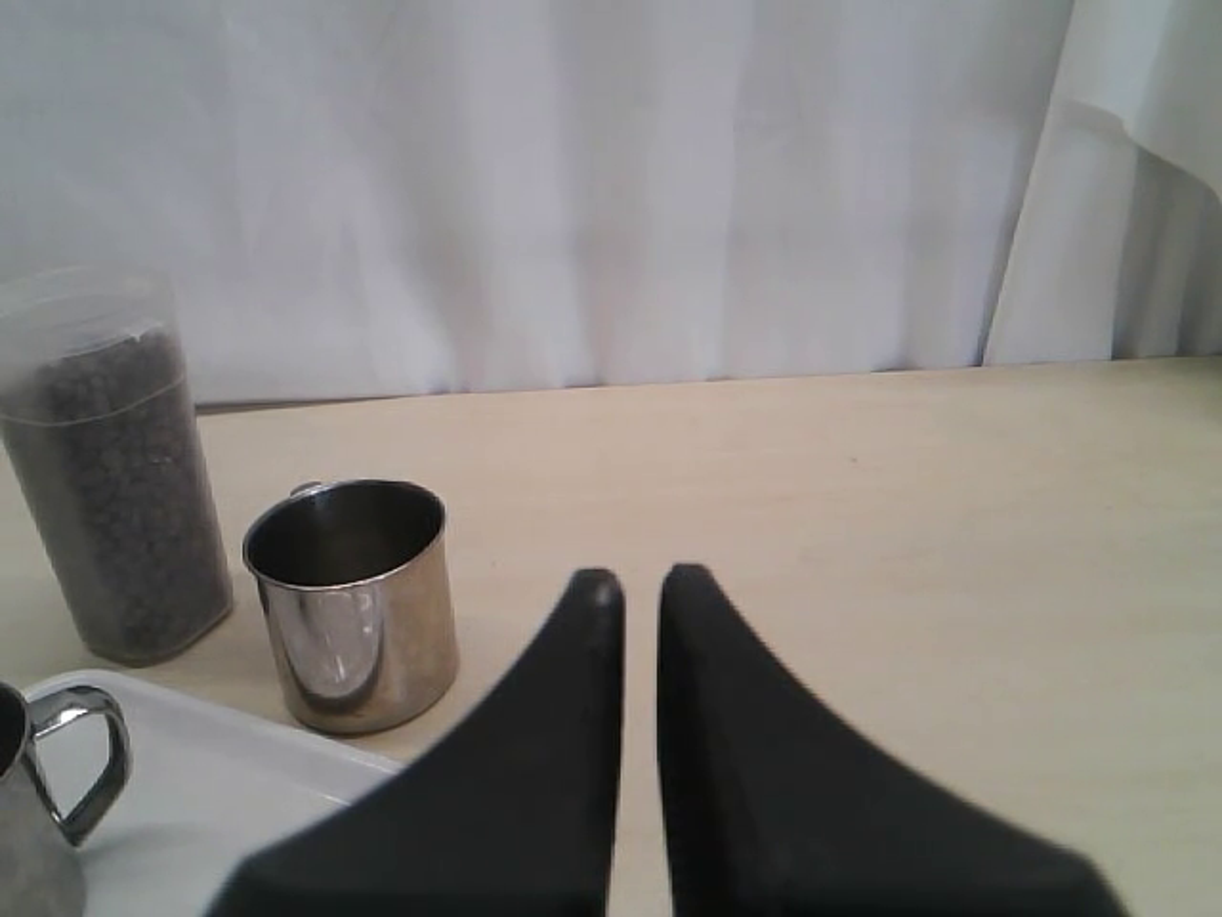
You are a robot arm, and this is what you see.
### How much length does the table mug seen at <354, 604> have (cm)? A rough figure will do. Don't use digits.
eleven centimetres

### Do you know how wide the table mug seen at <354, 604> is (cm)? A rough figure will do. Don't use digits.
eight centimetres

